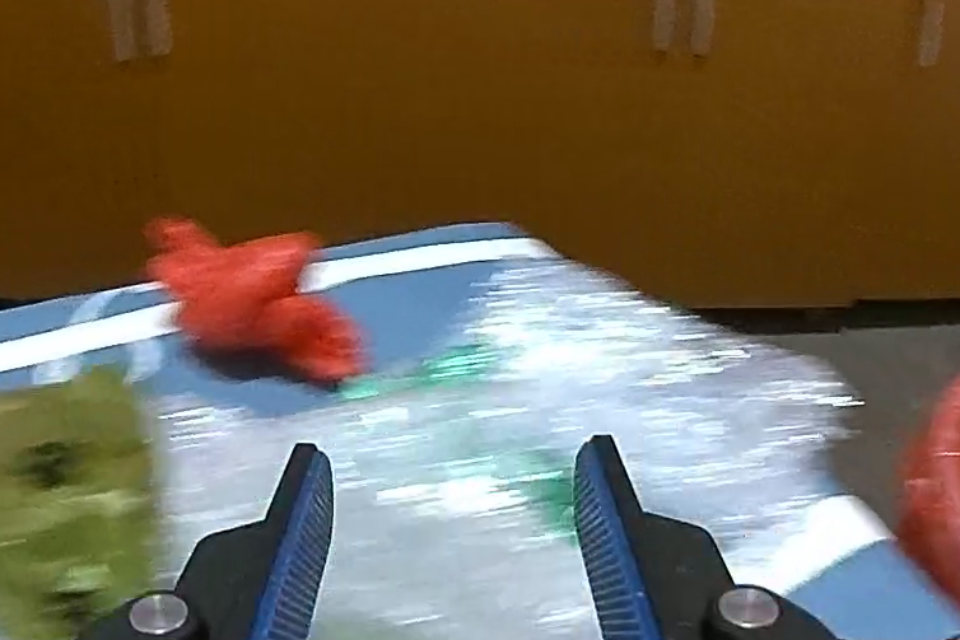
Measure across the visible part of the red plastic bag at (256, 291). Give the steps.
Actual size ≈ 5.6 cm
Edge pixels: (249, 356), (262, 237)
Size in the image = √((262 - 249)² + (356 - 237)²) = 120 px
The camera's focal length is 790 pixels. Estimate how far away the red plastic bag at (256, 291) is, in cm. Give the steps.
Depth = focal length · actual size / size in the image = 790 · 5.6 / 120 = 36.9 cm
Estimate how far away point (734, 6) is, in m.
1.03
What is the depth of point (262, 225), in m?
1.19
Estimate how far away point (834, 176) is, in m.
1.14
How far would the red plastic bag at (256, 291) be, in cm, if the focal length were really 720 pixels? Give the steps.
Depth = focal length · actual size / size in the image = 720 · 5.6 / 120 = 33.6 cm
